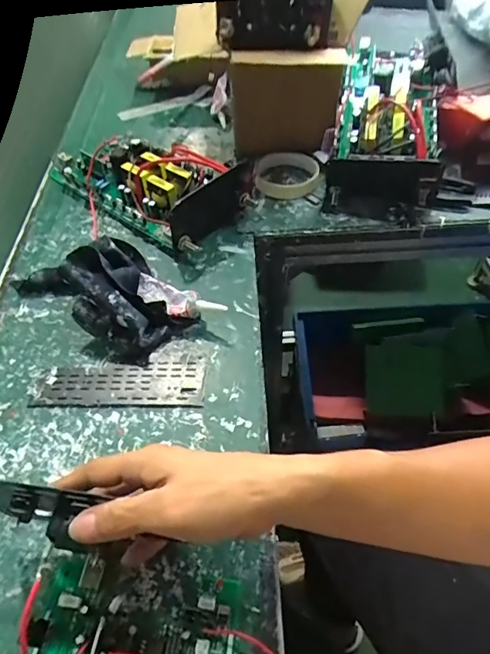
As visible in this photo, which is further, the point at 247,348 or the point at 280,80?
the point at 280,80

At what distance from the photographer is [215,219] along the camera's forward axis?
0.549 meters

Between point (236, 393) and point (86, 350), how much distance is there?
0.510 feet

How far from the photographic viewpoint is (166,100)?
0.768 metres

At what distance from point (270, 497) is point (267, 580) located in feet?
0.308

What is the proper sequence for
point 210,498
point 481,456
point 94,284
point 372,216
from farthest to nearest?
point 372,216 → point 94,284 → point 481,456 → point 210,498

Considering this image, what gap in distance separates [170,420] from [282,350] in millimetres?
835

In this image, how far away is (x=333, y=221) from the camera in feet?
1.804

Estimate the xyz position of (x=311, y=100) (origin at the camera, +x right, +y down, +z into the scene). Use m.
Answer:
(0.076, -0.258, 0.512)

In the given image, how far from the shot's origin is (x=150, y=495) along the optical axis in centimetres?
25.4

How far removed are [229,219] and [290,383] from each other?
73.9cm

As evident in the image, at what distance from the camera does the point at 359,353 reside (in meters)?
1.070

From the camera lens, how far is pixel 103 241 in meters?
0.446

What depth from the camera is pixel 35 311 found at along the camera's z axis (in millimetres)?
470

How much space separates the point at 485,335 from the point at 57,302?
939mm

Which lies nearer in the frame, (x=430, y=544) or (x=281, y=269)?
(x=430, y=544)

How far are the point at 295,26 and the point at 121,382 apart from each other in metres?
0.446

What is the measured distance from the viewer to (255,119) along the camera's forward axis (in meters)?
0.602

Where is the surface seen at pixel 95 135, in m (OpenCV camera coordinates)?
(-0.236, -0.302, 0.708)

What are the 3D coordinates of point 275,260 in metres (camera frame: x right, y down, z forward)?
(0.039, -0.085, 0.579)

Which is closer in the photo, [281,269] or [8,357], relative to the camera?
[8,357]

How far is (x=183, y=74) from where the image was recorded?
0.735 m

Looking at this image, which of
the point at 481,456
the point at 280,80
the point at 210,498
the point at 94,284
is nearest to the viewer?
the point at 210,498
